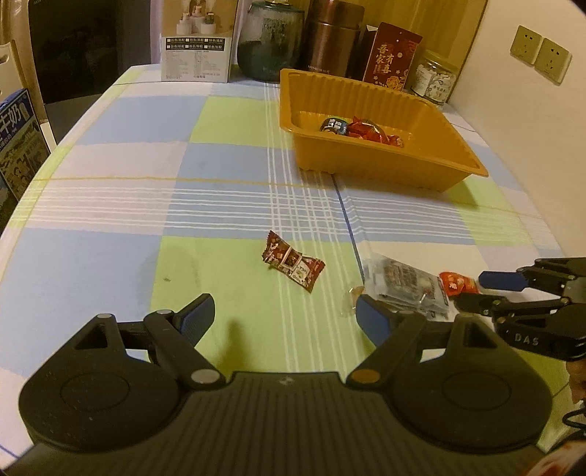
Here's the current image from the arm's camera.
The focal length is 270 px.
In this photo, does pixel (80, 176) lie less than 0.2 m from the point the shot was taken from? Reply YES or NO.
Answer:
NO
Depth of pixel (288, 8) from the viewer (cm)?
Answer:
Approx. 37.4 cm
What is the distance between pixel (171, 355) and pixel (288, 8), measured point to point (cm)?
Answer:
Approx. 53.6 cm
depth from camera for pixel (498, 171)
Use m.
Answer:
Approx. 0.432 m
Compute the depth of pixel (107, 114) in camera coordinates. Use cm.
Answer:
Approx. 33.7 cm
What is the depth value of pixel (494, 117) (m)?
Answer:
Approx. 0.480 m
